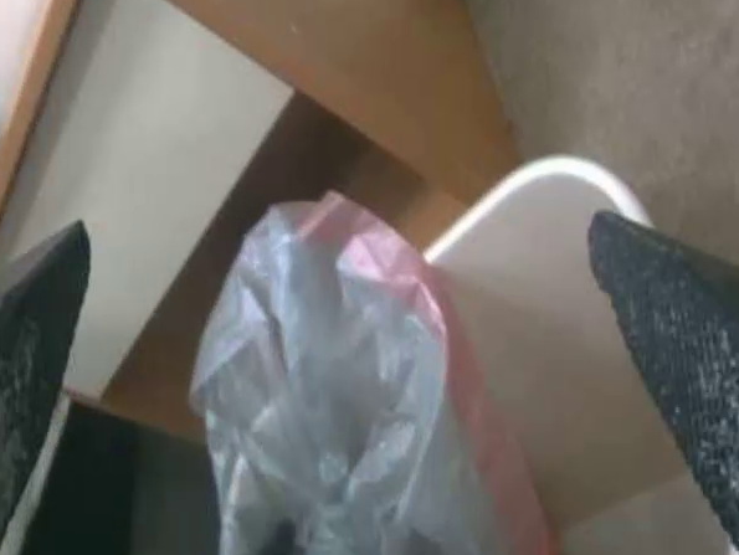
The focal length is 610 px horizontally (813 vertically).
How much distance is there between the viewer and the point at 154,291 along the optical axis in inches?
20.84

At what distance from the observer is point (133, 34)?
37.7 centimetres

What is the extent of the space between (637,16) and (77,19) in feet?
1.57

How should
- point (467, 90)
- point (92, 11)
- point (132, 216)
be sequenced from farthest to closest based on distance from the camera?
point (467, 90), point (132, 216), point (92, 11)

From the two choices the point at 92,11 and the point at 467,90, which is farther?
the point at 467,90

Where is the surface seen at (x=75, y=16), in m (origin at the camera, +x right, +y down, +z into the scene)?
(-0.187, -0.125, 0.355)

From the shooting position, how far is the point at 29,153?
1.367 feet

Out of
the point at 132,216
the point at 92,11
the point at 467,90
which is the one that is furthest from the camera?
the point at 467,90

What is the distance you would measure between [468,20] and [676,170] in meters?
0.31

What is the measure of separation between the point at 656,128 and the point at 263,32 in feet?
1.10

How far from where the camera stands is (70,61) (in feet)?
1.25

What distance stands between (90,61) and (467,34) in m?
0.46

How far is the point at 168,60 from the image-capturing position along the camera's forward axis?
394 millimetres

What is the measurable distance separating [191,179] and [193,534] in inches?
16.21

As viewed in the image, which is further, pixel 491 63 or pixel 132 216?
pixel 491 63

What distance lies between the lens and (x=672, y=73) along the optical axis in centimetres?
53.0

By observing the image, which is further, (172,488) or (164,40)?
(172,488)

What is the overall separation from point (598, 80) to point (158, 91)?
1.324ft

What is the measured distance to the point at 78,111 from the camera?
0.40 meters

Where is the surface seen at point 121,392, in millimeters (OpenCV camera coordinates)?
(-280, 98, 657)

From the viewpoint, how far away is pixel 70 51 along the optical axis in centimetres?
37.6

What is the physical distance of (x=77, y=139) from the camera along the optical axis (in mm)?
419

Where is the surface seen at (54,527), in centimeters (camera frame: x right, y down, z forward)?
(-34.1, 20.4, 62.5)
